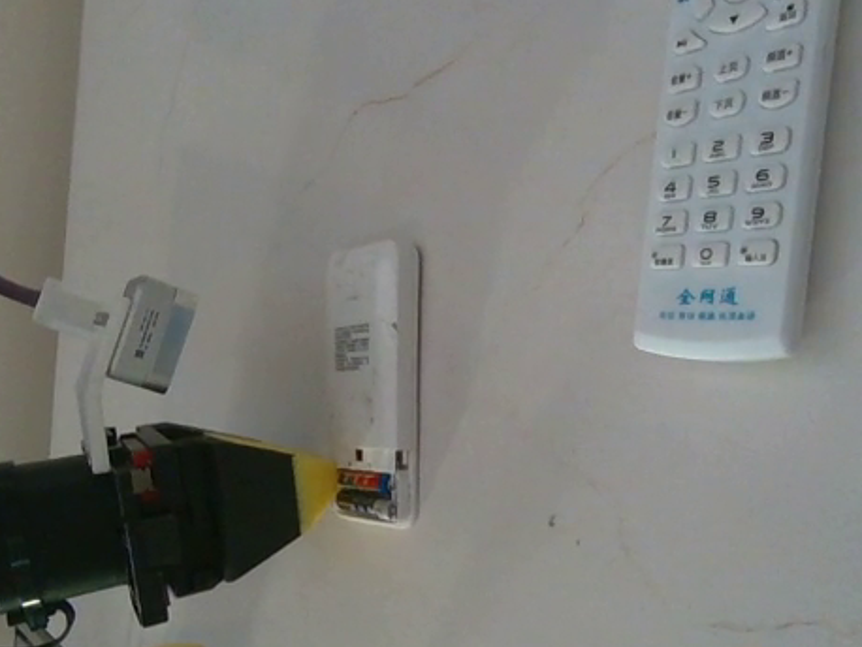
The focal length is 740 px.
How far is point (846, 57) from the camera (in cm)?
21.2
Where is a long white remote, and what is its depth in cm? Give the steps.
Position in the image: (751, 31)
Edges: (655, 149), (819, 169)
Span in the image = sqrt((819 - 655)**2 + (169 - 149)**2) = 165 px
Real span ~ 4.8 cm
Distance from the camera = focal length * real span / span in the image = 740 * 4.8 / 165 = 21.5 cm
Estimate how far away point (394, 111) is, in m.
0.35
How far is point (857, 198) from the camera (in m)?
0.21
